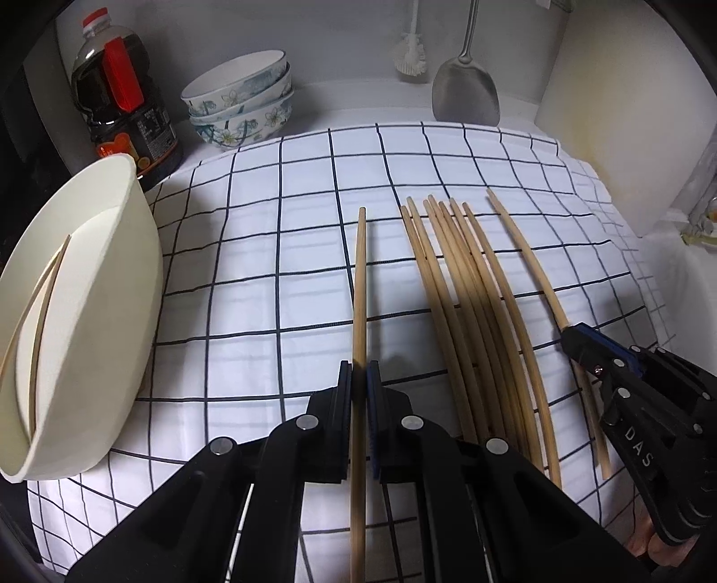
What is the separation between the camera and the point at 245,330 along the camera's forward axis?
15.7 cm

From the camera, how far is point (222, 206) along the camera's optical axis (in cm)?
20.7

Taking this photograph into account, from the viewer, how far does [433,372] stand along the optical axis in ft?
0.479

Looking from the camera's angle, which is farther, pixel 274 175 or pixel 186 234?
pixel 274 175

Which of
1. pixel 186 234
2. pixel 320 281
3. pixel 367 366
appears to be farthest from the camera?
pixel 186 234

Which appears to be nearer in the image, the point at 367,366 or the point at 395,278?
the point at 367,366

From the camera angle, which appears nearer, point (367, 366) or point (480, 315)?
point (367, 366)

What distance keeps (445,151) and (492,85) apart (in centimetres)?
13.9

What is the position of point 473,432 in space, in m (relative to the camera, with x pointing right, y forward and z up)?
(0.062, 0.127, -0.071)

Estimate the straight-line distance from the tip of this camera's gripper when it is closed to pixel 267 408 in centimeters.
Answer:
5.5

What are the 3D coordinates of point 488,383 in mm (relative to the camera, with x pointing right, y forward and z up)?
(74, 138, -47)

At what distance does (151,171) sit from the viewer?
223 millimetres

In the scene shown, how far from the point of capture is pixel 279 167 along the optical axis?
21.8 cm

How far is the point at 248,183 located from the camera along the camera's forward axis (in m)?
0.213

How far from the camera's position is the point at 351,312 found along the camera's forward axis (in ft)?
0.538

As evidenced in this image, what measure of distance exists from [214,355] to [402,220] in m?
0.161

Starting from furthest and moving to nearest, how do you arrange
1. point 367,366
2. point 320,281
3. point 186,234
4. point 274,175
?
1. point 274,175
2. point 186,234
3. point 320,281
4. point 367,366

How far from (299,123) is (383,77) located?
13.2cm

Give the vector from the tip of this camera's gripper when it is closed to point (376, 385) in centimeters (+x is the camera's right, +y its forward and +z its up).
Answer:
(0.7, -2.9, 0.2)

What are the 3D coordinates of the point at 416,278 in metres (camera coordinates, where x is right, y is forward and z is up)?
(0.038, 0.175, 0.014)

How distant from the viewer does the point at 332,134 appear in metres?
0.228

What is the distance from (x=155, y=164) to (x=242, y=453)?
1.055 ft

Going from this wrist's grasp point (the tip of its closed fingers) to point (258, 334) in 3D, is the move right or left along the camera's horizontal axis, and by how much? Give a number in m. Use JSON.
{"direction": "left", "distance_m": 0.060}

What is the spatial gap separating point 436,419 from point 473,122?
1.006 feet

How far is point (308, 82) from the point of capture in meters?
0.272

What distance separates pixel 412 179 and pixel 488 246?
0.091m

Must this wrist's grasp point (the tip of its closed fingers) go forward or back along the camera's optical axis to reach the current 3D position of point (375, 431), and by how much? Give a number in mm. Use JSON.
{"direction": "back", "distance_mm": 54}
